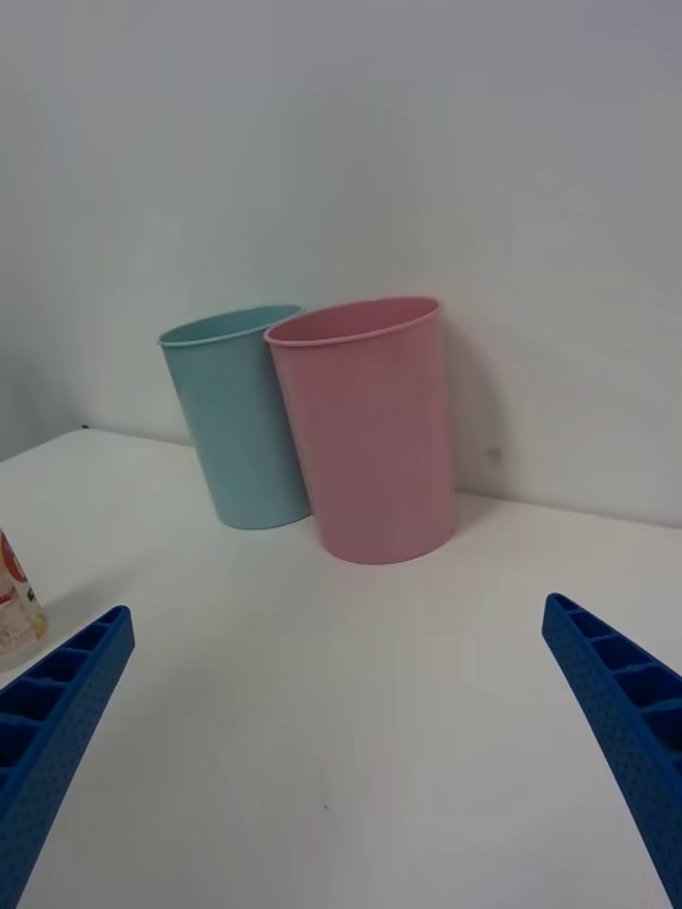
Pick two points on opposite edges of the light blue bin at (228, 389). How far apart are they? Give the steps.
Real size ≈ 26.3 cm
Edges: (229, 313), (238, 527)
Apparent size = √((238 - 229)² + (527 - 313)²) = 214 px
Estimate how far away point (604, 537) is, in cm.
50.7
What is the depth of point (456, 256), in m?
0.519
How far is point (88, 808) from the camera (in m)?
0.352
